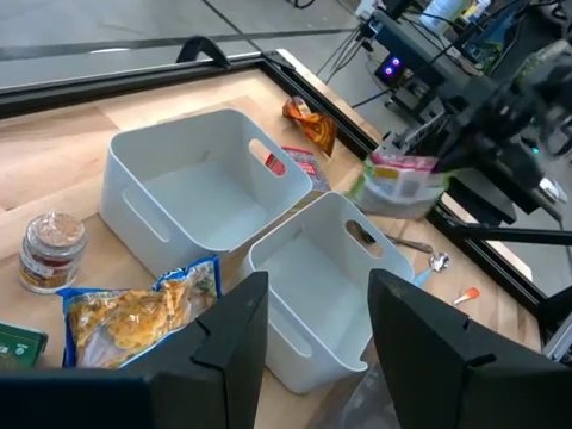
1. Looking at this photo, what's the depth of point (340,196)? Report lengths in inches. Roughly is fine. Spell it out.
eighteen inches
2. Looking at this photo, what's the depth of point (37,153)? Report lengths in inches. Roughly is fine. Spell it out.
fourteen inches
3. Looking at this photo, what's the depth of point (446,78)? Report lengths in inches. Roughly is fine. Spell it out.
forty-three inches
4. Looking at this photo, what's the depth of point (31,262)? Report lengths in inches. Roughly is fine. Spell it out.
eleven inches
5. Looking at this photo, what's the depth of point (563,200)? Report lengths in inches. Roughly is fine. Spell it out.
forty-seven inches
